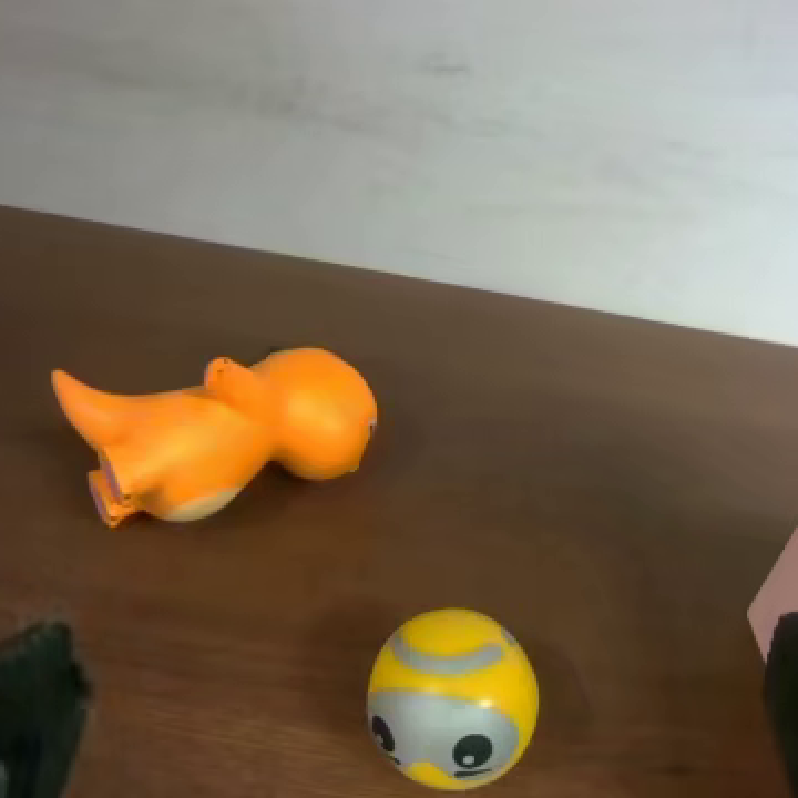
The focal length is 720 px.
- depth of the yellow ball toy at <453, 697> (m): 0.225
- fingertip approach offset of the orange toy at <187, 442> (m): 0.196
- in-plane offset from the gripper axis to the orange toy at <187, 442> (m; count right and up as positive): [-0.105, -0.078]
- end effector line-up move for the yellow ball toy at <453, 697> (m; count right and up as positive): [0.007, -0.110]
